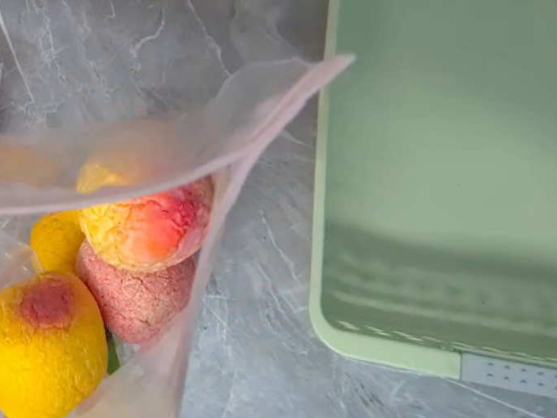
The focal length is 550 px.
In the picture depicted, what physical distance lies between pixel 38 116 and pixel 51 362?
0.666ft

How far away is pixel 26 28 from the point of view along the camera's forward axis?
0.387 metres

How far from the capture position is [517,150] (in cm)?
38.2

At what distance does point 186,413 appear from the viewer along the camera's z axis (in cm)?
35.2

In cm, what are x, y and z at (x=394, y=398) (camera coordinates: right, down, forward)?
(6.0, 10.0, 35.9)

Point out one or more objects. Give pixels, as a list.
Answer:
- pale green perforated basket (323, 189)

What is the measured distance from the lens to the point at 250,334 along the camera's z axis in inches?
14.17

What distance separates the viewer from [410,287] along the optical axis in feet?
1.204

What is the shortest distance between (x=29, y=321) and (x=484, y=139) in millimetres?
288

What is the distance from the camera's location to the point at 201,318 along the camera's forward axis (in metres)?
0.360

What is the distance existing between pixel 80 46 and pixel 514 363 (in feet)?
1.041

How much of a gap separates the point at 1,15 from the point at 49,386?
0.944ft

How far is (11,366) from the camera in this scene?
23.5cm

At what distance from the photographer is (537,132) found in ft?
1.261

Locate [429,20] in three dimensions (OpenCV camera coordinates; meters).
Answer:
(0.092, -0.116, 0.393)
